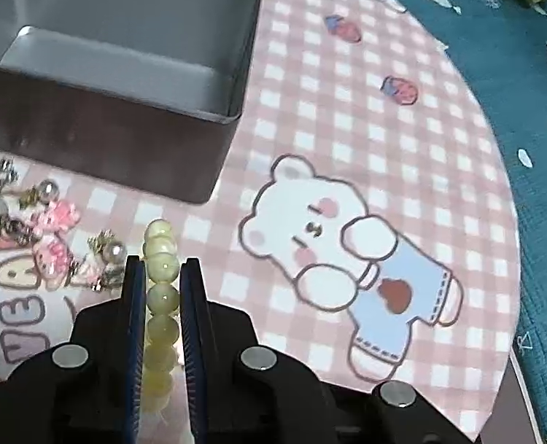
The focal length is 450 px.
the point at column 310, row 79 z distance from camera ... 28.7 cm
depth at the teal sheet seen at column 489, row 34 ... 96.6 cm
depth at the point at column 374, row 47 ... 32.5 cm
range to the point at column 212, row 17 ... 22.6 cm
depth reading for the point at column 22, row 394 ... 6.4 cm
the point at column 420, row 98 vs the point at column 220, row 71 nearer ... The point at column 220, row 71
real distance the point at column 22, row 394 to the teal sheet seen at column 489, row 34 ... 117.9 cm
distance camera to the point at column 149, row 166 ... 19.7 cm
